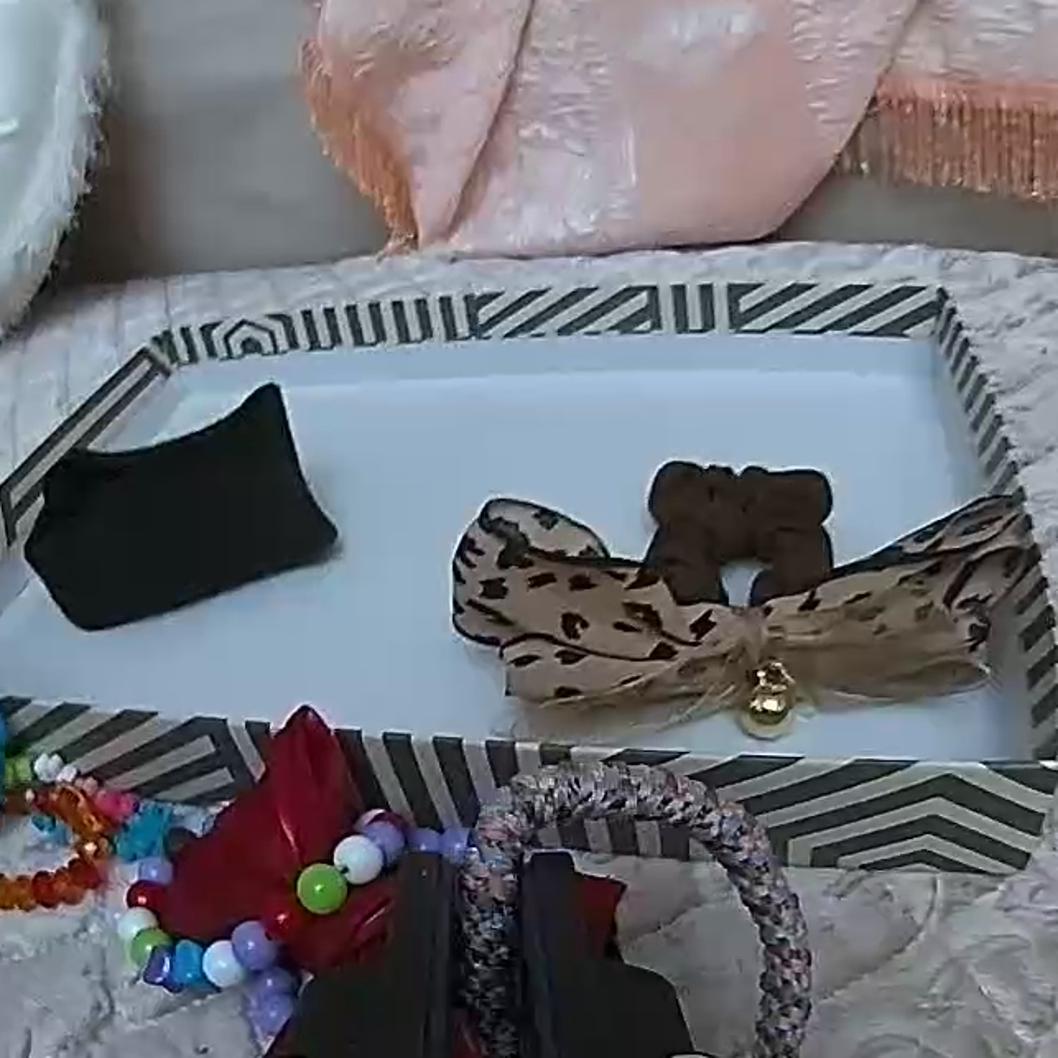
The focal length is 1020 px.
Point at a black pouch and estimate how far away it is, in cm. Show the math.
Position in the image: (145, 532)
Edge pixels: (31, 564), (300, 469)
Apparent size = sqrt((300 - 31)^2 + (564 - 469)^2) = 285 px
Real size: about 8.9 cm
Distance = focal length * real size / apparent size = 1020 * 8.9 / 285 = 31.9 cm
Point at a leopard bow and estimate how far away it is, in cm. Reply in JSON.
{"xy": [584, 627], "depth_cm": 22.9}
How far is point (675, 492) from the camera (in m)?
0.28
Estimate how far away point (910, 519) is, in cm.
28.0
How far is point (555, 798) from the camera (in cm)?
12.3
